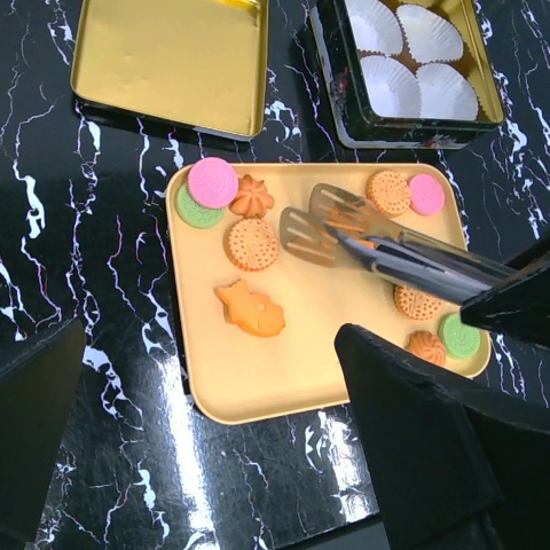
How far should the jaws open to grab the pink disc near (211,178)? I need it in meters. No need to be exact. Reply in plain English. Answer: Measured across, the pink disc near (211,178) comes to 0.04 m.
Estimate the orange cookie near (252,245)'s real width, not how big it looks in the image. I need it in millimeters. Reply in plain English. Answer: From the image, the width of the orange cookie near (252,245) is estimated at 47 mm.
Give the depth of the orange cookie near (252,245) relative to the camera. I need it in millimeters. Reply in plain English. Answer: The orange cookie near (252,245) is at a depth of 390 mm.
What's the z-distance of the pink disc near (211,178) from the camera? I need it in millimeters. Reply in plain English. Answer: Along the camera's viewing axis, the pink disc near (211,178) is 382 mm out.
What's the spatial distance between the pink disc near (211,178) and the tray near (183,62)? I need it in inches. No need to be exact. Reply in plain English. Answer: The distance from the pink disc near (211,178) to the tray near (183,62) is 5 in.
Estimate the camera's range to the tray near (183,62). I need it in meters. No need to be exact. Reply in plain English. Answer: The tray near (183,62) has a depth from the camera of 0.42 m.
